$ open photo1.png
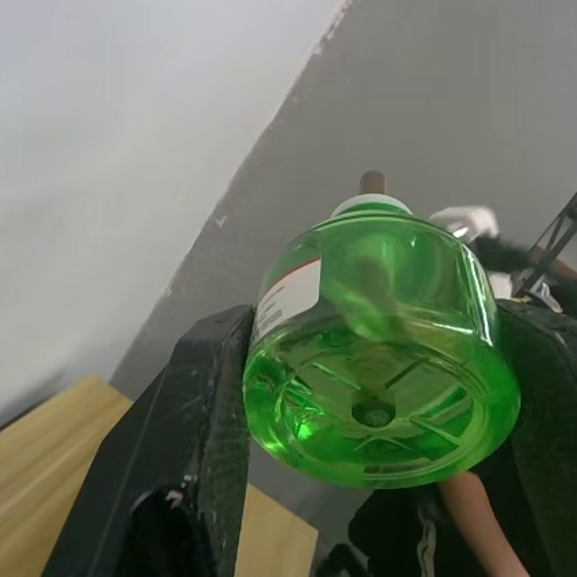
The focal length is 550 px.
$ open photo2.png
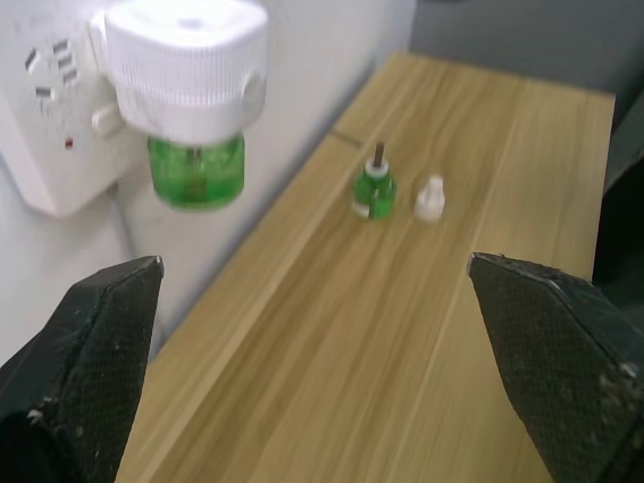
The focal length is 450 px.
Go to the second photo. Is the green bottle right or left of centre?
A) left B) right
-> A) left
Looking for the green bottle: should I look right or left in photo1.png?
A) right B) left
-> A) right
